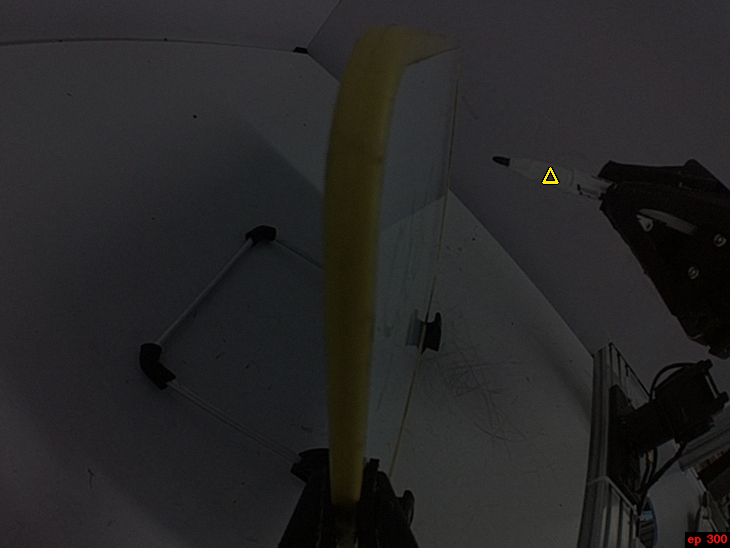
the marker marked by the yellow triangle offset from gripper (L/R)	right 8 centimeters
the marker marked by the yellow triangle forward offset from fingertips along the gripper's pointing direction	10 centimeters
